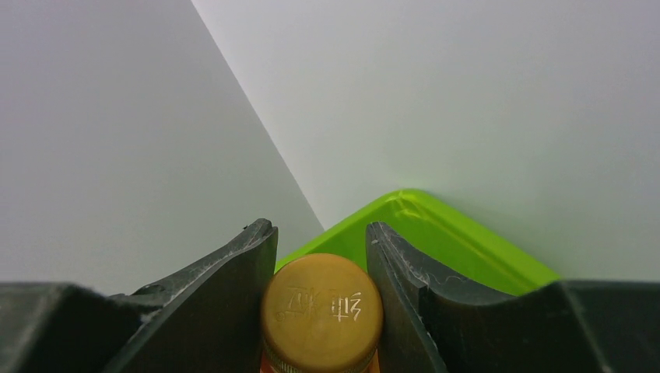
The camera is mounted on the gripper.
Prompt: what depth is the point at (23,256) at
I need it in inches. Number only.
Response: 14.4

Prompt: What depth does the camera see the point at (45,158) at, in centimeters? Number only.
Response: 36.7

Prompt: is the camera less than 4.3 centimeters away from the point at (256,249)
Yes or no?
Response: no

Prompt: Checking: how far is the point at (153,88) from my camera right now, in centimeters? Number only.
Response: 43.3

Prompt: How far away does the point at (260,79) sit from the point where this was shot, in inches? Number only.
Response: 18.7

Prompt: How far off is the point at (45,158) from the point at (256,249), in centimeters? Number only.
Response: 39.4

